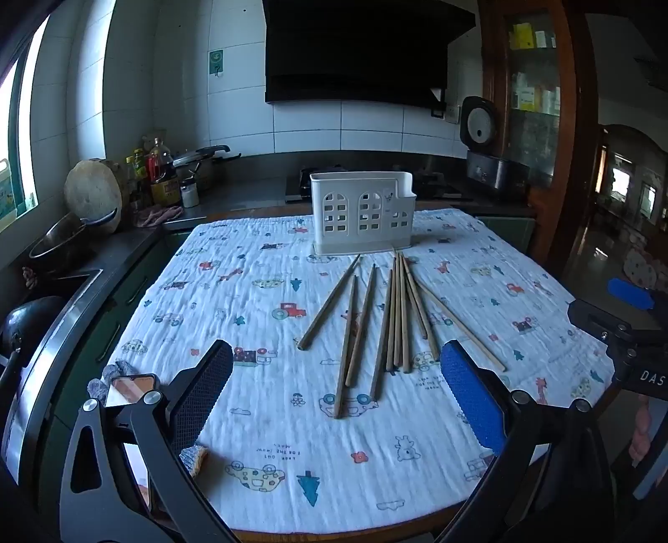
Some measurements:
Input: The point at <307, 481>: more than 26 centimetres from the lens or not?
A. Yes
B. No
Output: B.
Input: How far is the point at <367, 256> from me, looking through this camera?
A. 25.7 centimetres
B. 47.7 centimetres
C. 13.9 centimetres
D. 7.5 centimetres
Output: B.
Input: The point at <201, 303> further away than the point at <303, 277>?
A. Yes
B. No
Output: B.
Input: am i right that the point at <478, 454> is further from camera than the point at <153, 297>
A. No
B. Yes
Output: A.
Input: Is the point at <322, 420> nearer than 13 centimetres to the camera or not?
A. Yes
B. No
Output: B.
